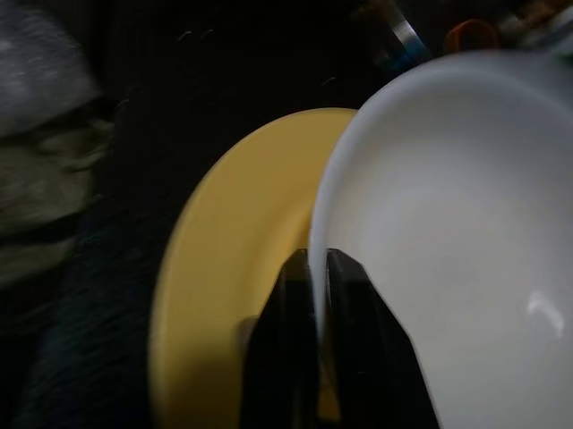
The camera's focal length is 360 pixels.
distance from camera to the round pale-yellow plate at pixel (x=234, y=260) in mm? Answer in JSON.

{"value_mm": 132}

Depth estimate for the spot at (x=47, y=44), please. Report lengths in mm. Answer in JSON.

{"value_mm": 533}

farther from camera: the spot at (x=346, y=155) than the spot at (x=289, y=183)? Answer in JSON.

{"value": false}

